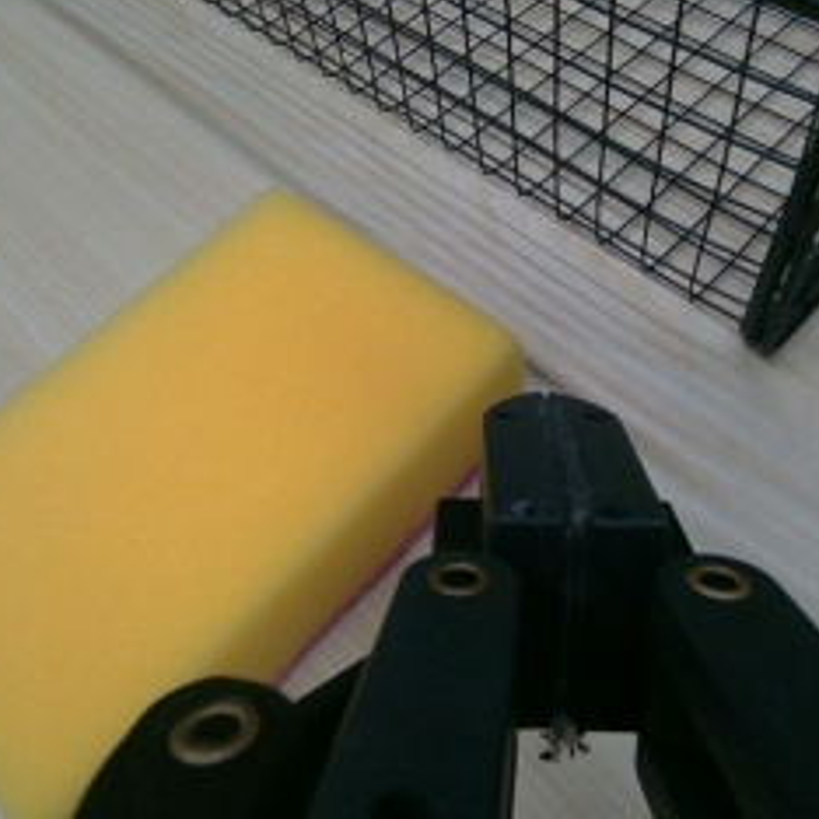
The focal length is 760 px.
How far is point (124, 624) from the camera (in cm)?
12.0
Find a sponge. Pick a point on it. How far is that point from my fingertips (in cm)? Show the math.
Where the fingertips would meet: pixel (527, 443), depth ≈ 11.2 cm
Sponge: pixel (183, 488), depth ≈ 13.1 cm
Forward = object depth − fingertip depth = 13.1 − 11.2 = 1.9 cm
Right of the fingertips ≈ -5.8 cm
Down from the fingertips ≈ 0.9 cm
Total distance = √(forward² + right² + down²) = √(1.9² + (-5.8)² + 0.9²) = 6.2 cm
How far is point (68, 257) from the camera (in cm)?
20.2
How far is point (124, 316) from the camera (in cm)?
15.1
